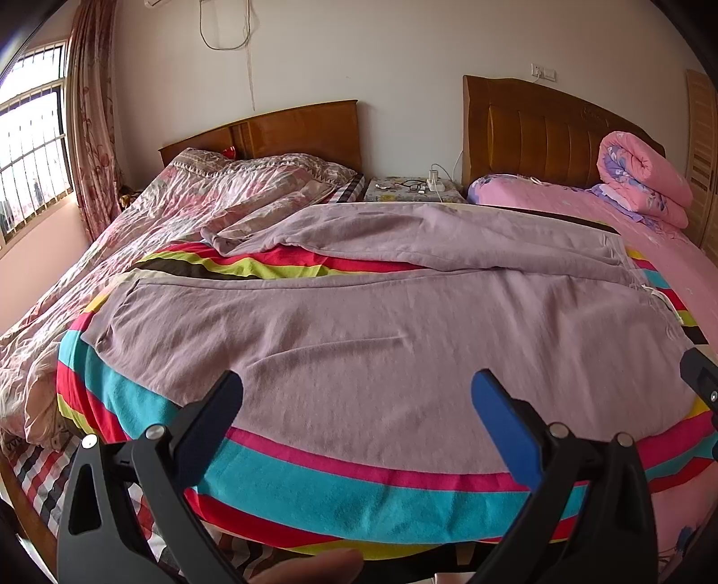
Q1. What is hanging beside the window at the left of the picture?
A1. A patterned curtain

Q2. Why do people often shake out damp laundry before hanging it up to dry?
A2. Shaking it out helps loosen wrinkles and lets it dry more evenly.

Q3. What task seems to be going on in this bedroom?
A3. A piece of mauve fabric, likely clothing, is being spread out or folded on a bed.

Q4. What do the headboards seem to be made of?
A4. Brown wood

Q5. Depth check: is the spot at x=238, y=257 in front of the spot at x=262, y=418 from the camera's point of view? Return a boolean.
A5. False

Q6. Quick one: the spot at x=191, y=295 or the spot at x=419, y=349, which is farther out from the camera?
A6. spot at x=191, y=295

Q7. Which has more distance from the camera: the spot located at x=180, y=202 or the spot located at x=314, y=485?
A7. spot located at x=180, y=202

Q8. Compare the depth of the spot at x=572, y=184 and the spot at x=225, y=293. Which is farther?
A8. spot at x=572, y=184

